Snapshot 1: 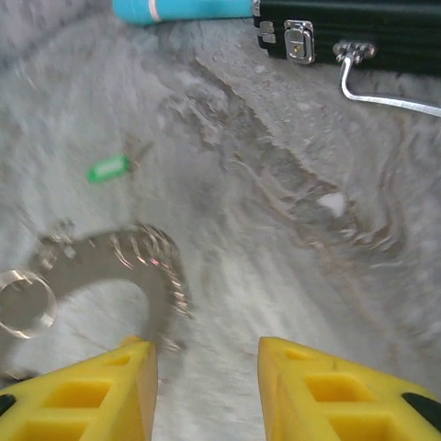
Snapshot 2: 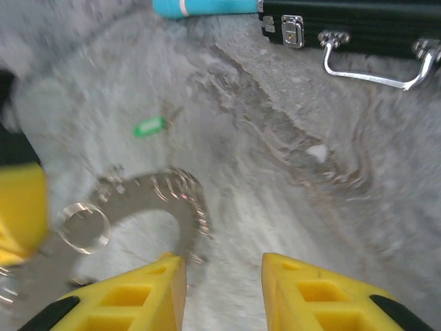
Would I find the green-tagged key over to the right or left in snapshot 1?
Left.

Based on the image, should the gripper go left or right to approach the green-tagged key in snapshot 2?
Left.

